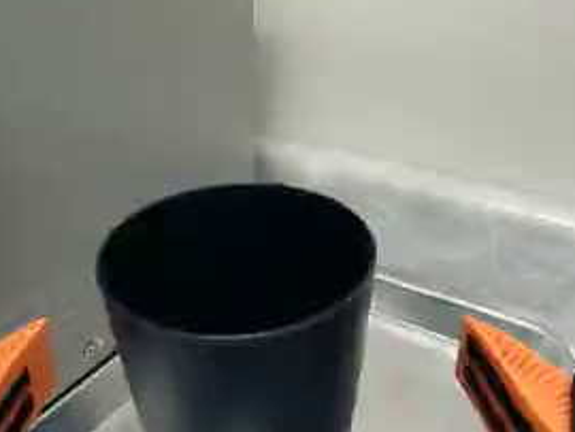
Which has more distance from the camera: the spot at pixel (x=77, y=28) or the shiny metal tray at (x=405, y=430)? -> The shiny metal tray at (x=405, y=430)
What's the camera depth reading for the spot at pixel (x=141, y=360)? Roughly is fine. -> Around 0.14 m
For this image, is the dark tumbler-shaped cup at (x=254, y=430) less than 0.3 m away from the camera? -> Yes
